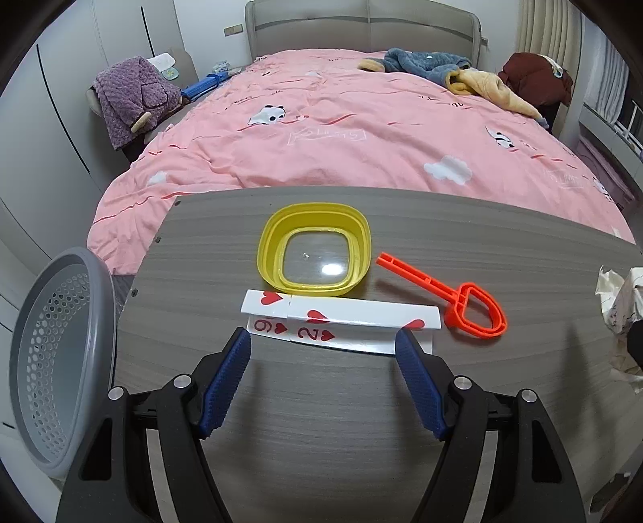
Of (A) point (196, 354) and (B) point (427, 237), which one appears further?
(B) point (427, 237)

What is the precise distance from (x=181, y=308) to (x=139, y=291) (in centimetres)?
5.5

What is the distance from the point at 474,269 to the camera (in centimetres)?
15.7

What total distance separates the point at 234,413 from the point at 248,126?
54.5 cm

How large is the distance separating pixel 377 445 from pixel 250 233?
17.1 cm

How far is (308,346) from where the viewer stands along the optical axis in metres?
0.139

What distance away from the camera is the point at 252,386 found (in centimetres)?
12.8

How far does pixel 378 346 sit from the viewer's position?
0.444 feet

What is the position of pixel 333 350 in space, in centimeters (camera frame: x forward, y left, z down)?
(13.7, -0.6, 4.3)

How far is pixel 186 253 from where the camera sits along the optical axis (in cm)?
18.3

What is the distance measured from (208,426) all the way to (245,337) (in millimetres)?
52

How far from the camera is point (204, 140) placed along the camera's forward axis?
1.449 feet

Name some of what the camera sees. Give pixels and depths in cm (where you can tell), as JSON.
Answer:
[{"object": "grey perforated basket", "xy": [60, 362]}, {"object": "yellow plastic lid", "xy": [316, 254], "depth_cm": 17.2}, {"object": "paper ball", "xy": [619, 306]}, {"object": "pink duvet", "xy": [342, 133], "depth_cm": 40.1}, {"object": "purple robe", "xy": [129, 97]}, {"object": "orange plastic scoop", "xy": [462, 302], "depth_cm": 13.3}]

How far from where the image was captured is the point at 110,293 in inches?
6.23

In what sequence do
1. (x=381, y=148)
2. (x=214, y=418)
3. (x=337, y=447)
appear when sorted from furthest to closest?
(x=381, y=148), (x=337, y=447), (x=214, y=418)

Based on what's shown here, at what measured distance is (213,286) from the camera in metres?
0.165

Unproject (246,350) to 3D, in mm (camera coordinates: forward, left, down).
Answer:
(109, 36, 36)

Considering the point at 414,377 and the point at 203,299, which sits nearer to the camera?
the point at 414,377
